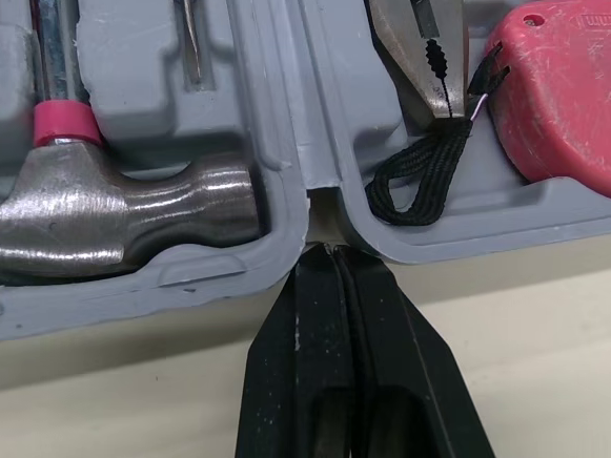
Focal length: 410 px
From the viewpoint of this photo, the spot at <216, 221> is 8.2 cm away.
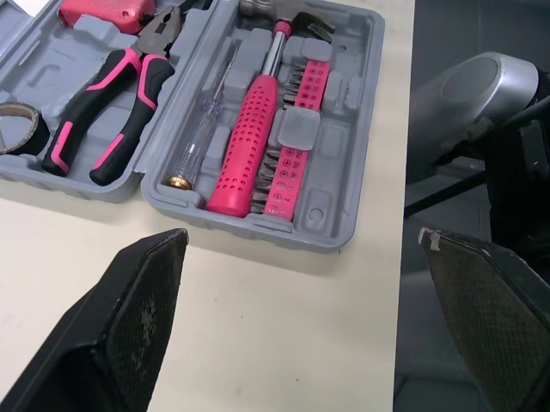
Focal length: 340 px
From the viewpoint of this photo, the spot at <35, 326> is 17.4 cm away.
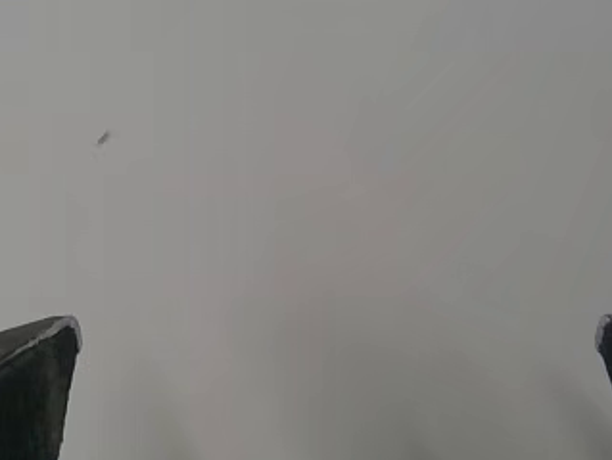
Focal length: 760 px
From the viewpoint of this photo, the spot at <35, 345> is 8.2 cm away.
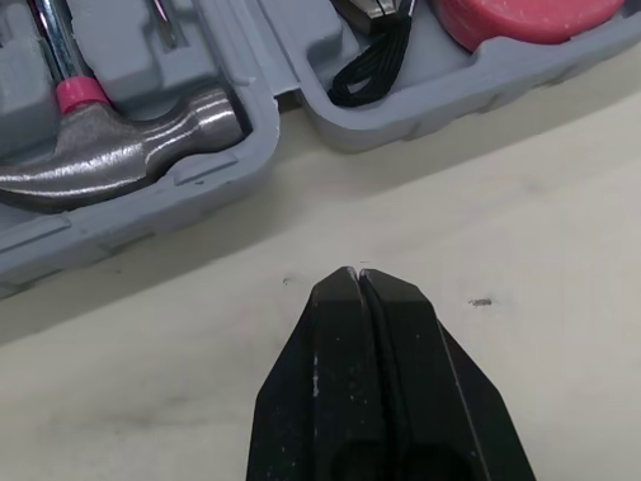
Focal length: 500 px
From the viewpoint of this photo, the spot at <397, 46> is 14.0 cm away.
